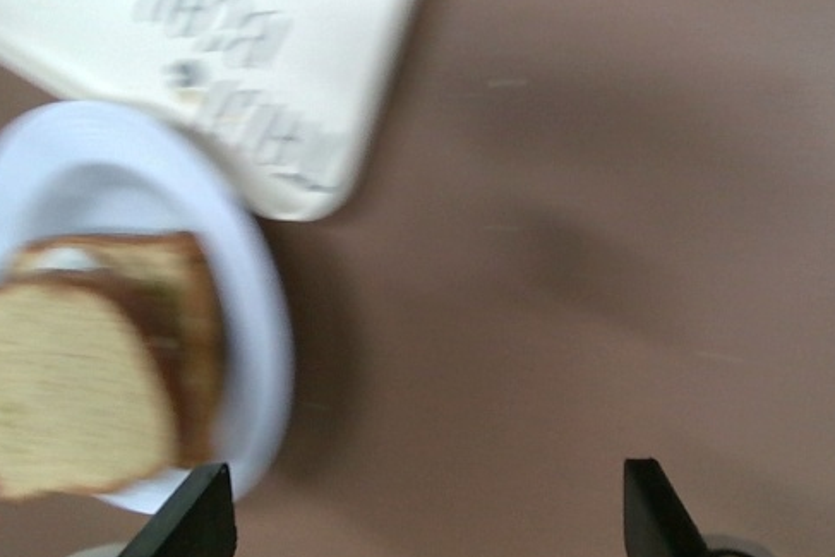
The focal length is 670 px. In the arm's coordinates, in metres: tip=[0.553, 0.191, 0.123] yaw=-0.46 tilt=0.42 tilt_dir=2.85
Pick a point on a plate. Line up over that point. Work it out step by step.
Plate: pixel (76, 167)
Spot straight below the gripper: (565, 321)
Offset right in the image ≈ -0.252 m
Offset up in the image ≈ 0.060 m
Image right, in the arm's axes = (cos(yaw), sin(yaw)) = (cos(-0.46), sin(-0.46)) = (0.896, -0.444)
Image up, in the arm's axes = (-sin(yaw), cos(yaw)) = (0.444, 0.896)
Move = offset right × image right + offset up × image up = -0.252 × (0.896, -0.444) + 0.060 × (0.444, 0.896) = (-0.199, 0.166) m
Goal = tip + move = (0.553, 0.191) + (-0.199, 0.166) = (0.354, 0.357) m
Length of the move = √((-0.199)² + 0.166²) = 0.259 m
Lined up before the move (within 0.02 m)? 0.259 ≥ 0.02, so no
